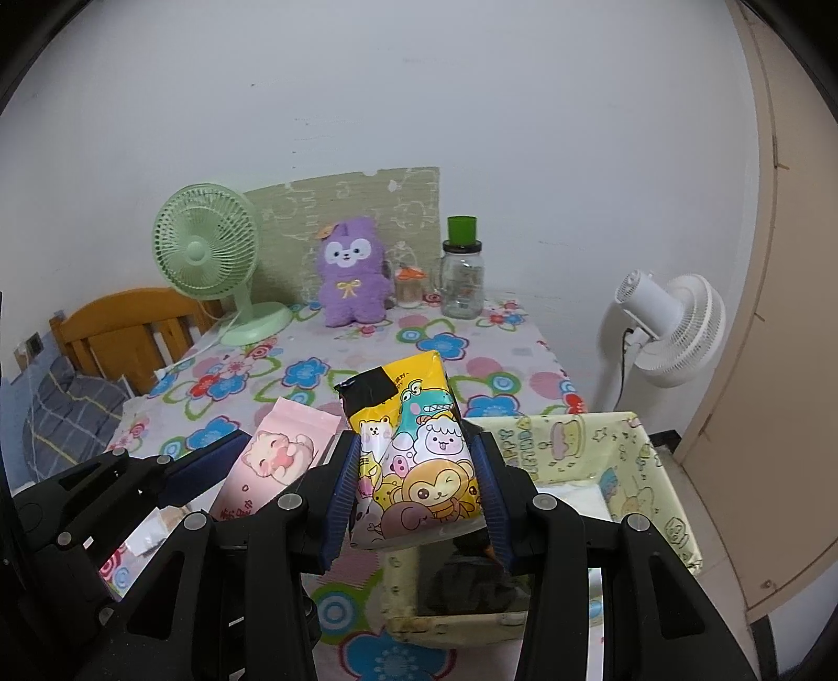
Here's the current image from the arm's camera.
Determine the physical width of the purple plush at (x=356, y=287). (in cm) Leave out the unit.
12.4

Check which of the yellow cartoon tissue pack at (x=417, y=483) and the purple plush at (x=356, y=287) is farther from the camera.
purple plush

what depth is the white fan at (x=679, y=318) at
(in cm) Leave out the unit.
53.0

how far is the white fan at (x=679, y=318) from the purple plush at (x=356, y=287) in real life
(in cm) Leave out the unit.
68.9

